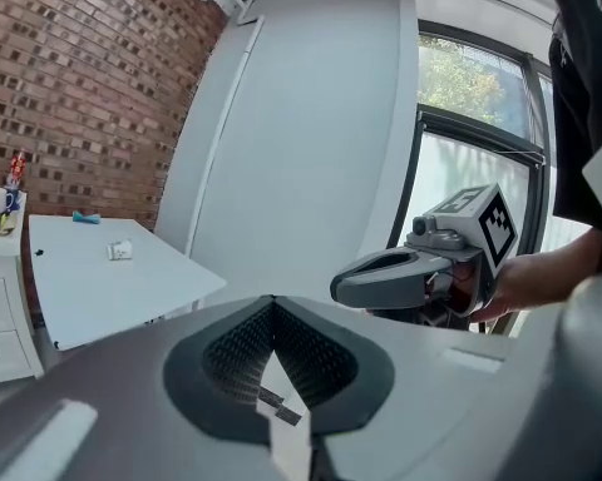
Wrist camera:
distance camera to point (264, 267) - 37 inches
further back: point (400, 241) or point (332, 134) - point (400, 241)
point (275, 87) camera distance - 32 inches
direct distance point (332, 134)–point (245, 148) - 18 inches
